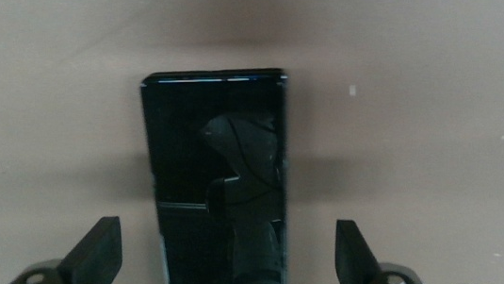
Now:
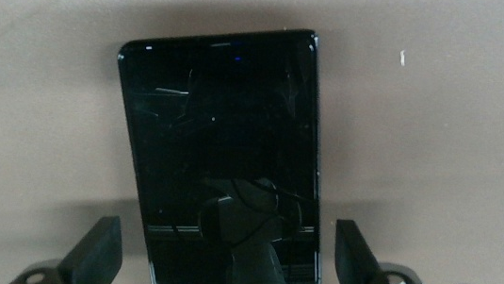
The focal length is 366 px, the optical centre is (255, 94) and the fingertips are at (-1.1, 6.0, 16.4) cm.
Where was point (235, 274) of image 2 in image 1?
[235, 247]
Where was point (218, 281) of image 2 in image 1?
[221, 252]
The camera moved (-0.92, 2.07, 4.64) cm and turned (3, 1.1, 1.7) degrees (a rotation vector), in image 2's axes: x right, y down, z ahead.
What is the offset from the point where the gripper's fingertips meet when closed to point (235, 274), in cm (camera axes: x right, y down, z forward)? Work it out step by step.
Match in image 1: (235, 247)
Lens distortion: small
Corrected for the turn = (235, 247) rotated by (-3, -1.1, -1.7) degrees = (232, 271)
Shift in x = 232 - 235 = -3 px, too small to triangulate
Estimated depth ≈ 14.4 cm
Right of the camera = (x - centre x) · depth / focal length = (235 - 255) · 14.4 / 366 = -0.8 cm
Down from the camera = (y - centre y) · depth / focal length = (274 - 94) · 14.4 / 366 = 7.1 cm
From the fingertips = (right, down, depth) - fingertips = (-0.8, 7.1, 14.4) - (-1.1, 6.0, 16.4) = (0.3, 1.1, -2.0) cm
Is that point where the fingertips would close? yes
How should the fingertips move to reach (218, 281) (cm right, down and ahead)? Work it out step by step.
Match in image 1: (221, 252)
Lens distortion: small
Corrected for the turn = (221, 252) rotated by (-3, -1.1, -1.7) degrees = (218, 277)
Shift in y = 277 - 281 = -4 px, too small to triangulate
Estimated depth ≈ 14.5 cm
Right of the camera = (x - centre x) · depth / focal length = (218 - 255) · 14.5 / 366 = -1.5 cm
Down from the camera = (y - centre y) · depth / focal length = (281 - 94) · 14.5 / 366 = 7.4 cm
From the fingertips = (right, down, depth) - fingertips = (-1.5, 7.4, 14.5) - (-1.1, 6.0, 16.4) = (-0.4, 1.4, -1.9) cm
Is that point where the fingertips would close? maybe
